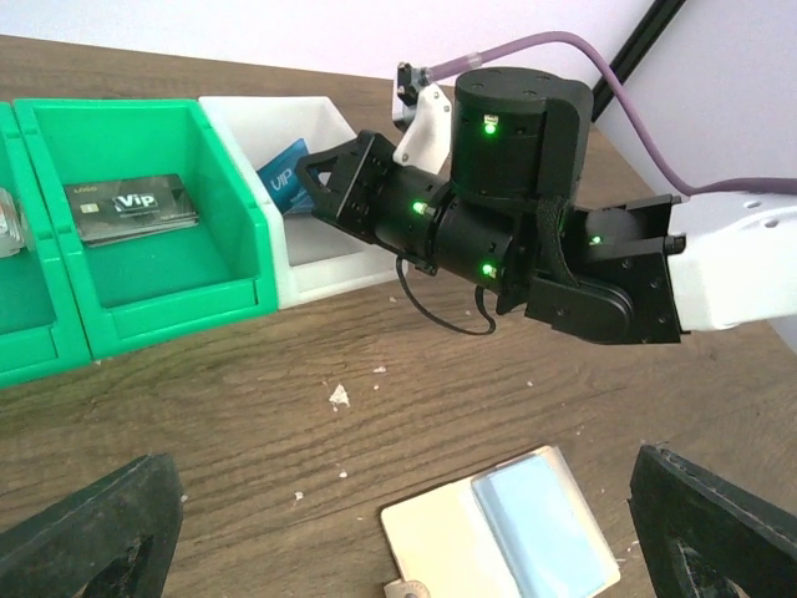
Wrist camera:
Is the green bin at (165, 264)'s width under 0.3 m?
yes
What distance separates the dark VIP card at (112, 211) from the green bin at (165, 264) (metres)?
0.060 m
